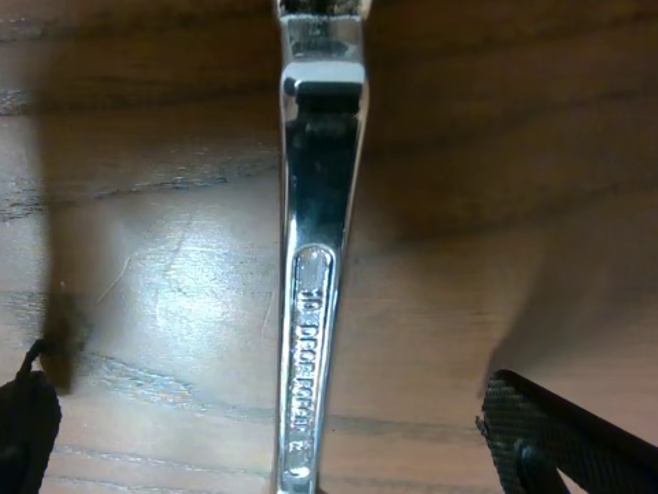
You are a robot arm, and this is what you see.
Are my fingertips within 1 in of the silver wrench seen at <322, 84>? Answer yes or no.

No.

